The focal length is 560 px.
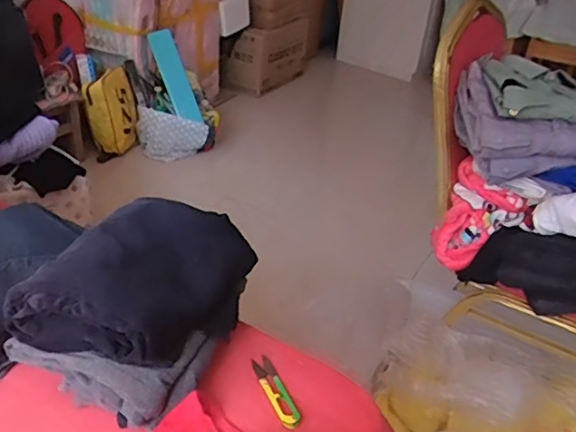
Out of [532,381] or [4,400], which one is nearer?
[4,400]

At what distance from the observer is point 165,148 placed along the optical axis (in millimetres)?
2489

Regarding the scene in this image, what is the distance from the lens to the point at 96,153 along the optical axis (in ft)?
7.894

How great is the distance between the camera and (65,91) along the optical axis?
7.421 ft

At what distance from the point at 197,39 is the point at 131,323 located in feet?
7.712

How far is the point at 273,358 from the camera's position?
2.438 ft

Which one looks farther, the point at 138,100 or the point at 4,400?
the point at 138,100

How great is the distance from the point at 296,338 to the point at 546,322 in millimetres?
597

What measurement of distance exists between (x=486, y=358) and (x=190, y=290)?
0.796 metres

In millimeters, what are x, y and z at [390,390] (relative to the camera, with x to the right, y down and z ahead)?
(226, 386, 1234)

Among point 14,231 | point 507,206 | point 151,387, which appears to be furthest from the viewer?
point 507,206

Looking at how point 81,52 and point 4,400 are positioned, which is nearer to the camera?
point 4,400

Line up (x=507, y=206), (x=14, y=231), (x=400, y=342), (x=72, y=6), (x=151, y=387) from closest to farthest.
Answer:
(x=151, y=387)
(x=14, y=231)
(x=507, y=206)
(x=400, y=342)
(x=72, y=6)

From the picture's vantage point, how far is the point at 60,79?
228.8 cm

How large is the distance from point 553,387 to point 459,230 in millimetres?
383

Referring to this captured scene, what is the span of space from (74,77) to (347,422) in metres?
2.115

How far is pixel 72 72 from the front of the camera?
2.368 metres

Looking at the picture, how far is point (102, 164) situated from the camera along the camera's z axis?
95.00 inches

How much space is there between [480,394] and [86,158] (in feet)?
6.147

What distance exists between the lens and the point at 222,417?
0.649 meters

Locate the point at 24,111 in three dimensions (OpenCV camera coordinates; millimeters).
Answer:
(-922, -366, 1991)

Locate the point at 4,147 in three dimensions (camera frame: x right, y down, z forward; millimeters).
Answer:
(-757, -182, 1519)

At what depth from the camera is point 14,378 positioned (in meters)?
0.682
